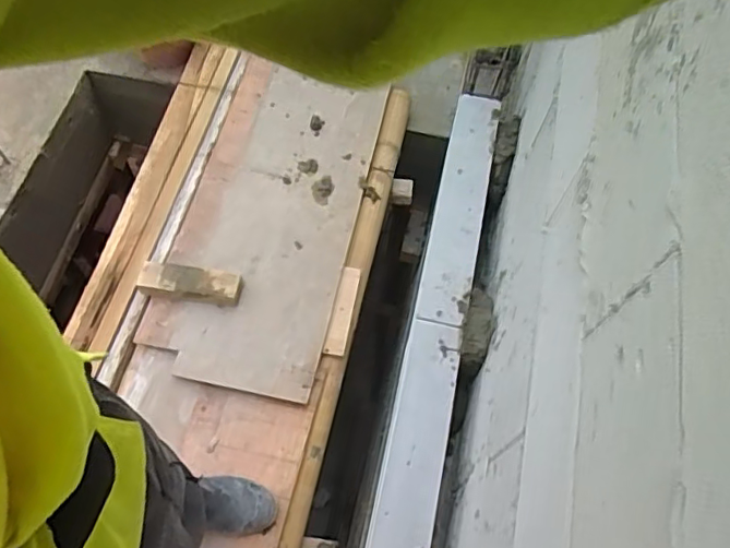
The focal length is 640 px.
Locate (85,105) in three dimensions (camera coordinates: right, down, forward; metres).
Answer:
(-0.842, -0.508, 1.920)

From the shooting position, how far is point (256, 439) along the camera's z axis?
1275 millimetres

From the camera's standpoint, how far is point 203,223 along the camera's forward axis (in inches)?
60.02

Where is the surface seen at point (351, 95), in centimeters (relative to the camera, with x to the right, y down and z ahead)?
(-3.3, -45.4, 162.2)

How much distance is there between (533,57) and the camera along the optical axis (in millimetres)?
1385

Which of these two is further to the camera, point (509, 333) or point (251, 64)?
point (251, 64)

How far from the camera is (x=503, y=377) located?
3.453 feet

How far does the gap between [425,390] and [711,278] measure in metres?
0.805

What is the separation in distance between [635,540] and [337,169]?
1.266 m

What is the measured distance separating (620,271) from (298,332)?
0.864 metres

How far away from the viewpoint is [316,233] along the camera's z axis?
153.4 centimetres

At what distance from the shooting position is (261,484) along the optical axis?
122.0 centimetres

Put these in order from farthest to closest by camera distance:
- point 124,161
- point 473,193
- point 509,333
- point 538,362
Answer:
1. point 124,161
2. point 473,193
3. point 509,333
4. point 538,362

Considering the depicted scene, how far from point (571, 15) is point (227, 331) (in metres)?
1.306

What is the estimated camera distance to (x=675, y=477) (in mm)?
421

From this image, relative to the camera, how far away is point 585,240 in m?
0.739

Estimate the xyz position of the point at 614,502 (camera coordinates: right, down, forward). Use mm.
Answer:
(194, 178, 495)

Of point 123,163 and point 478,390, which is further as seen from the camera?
point 123,163

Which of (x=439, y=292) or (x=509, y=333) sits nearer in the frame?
(x=509, y=333)

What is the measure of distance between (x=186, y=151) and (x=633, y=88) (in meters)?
1.244

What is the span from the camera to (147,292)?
138.8 centimetres

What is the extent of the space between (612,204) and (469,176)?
2.527 ft

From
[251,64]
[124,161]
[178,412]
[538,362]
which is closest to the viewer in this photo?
[538,362]
